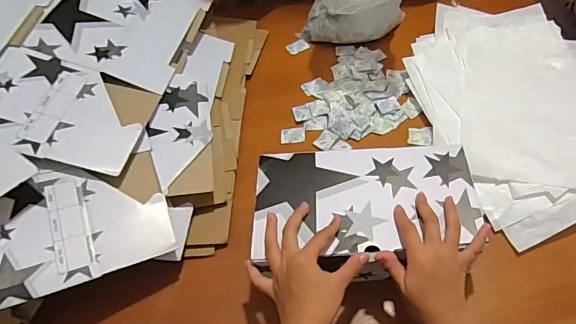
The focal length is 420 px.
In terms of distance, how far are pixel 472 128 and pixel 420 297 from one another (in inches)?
13.03

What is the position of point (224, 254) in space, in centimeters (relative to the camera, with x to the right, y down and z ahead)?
(-8.0, 12.5, 63.2)

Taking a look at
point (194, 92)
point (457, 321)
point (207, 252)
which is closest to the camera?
point (457, 321)

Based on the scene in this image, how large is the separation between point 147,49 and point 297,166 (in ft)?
1.036

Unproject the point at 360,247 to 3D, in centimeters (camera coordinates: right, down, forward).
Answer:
(8.9, 9.9, 50.2)

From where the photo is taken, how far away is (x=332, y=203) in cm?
54.0

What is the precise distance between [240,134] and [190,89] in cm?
10.5

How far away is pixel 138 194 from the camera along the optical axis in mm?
604

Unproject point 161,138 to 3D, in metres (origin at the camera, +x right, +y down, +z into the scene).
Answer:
(-0.172, -0.036, 0.648)

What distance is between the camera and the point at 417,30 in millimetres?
824

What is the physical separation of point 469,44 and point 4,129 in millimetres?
719

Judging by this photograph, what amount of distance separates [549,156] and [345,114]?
1.118ft

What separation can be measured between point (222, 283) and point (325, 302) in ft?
0.677

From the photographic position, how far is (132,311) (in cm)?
60.5

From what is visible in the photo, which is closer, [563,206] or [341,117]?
[563,206]

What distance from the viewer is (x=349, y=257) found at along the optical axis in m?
0.495

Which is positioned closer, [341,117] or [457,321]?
[457,321]

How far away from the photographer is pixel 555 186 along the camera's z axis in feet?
1.874

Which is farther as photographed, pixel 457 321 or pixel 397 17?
pixel 397 17

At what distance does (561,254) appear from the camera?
56.3cm

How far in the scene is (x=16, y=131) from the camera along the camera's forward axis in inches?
22.94

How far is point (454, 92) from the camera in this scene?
0.700 meters

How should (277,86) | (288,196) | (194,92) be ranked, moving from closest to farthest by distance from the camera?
1. (288,196)
2. (194,92)
3. (277,86)
